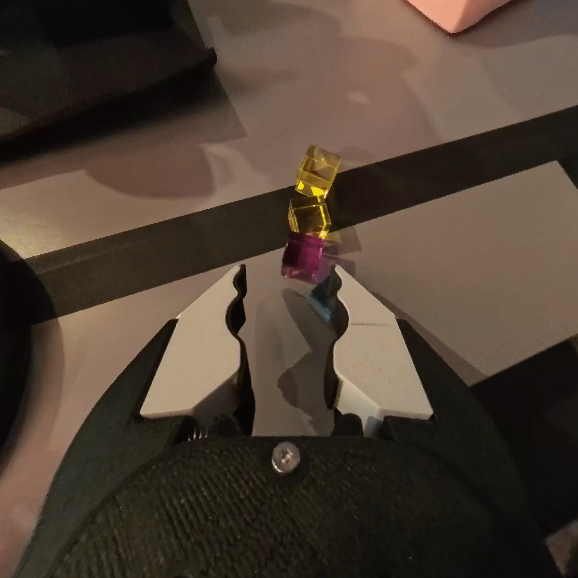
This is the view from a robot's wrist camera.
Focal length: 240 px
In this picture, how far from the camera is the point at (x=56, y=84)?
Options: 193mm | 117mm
193mm
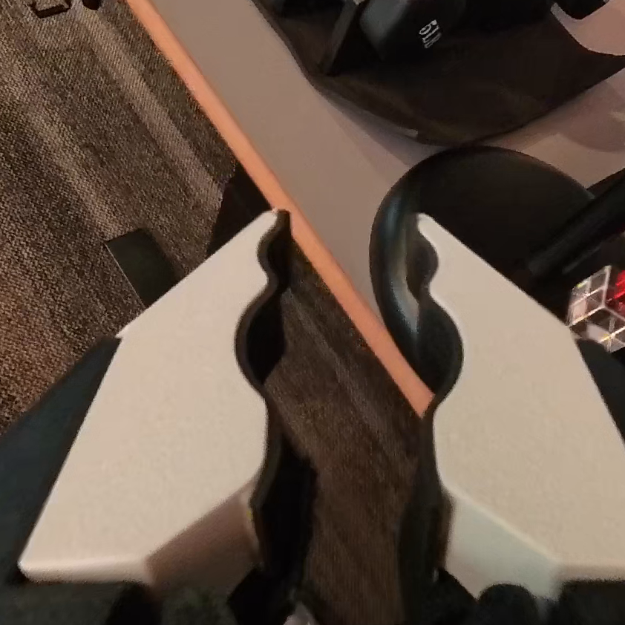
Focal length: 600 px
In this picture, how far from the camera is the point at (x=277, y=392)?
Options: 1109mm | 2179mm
1109mm
